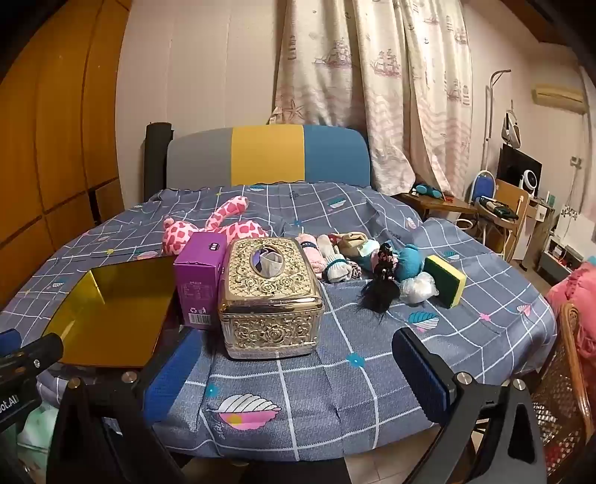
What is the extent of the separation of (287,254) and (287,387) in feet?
0.584

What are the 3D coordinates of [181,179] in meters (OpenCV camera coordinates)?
(-0.615, -0.434, 1.067)

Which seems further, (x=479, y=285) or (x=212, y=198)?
(x=212, y=198)

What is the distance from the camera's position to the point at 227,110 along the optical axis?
1136mm

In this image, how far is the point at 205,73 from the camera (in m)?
0.984

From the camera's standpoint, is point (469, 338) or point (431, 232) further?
point (431, 232)

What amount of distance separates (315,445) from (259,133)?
124.4 centimetres

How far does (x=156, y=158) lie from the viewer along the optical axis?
1.062 metres

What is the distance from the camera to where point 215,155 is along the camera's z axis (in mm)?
1048

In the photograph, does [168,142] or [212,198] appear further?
[168,142]

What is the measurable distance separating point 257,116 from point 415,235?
3.767 ft

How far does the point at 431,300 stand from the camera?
15.79 inches

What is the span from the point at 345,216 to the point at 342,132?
66.0cm

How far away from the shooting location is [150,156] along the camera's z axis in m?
1.050

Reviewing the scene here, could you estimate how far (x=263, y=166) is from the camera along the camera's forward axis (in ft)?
3.567

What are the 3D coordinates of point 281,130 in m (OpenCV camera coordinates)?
(-0.079, -0.690, 1.073)

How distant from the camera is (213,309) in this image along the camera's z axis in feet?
1.011
